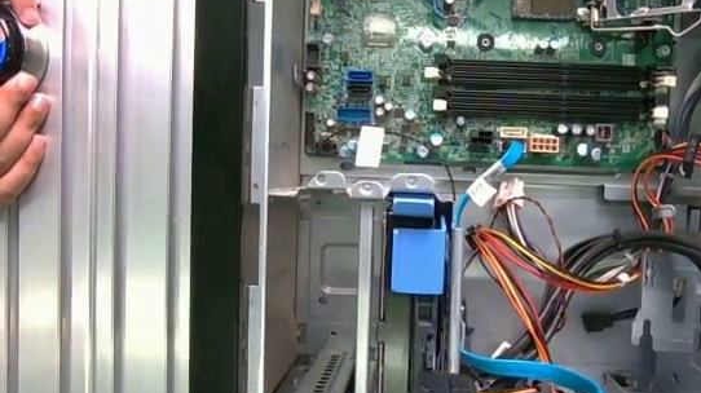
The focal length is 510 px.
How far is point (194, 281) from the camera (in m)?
0.194
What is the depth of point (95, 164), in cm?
37.1
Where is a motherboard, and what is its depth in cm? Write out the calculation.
Location: (461, 39)
Opposite edges: (307, 16), (668, 28)
Size in the image = √((668 - 307)² + (28 - 16)²) = 361 px
Actual size ≈ 23.7 cm
Distance = focal length · actual size / size in the image = 510 · 23.7 / 361 = 33.5 cm
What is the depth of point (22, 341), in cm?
37.6
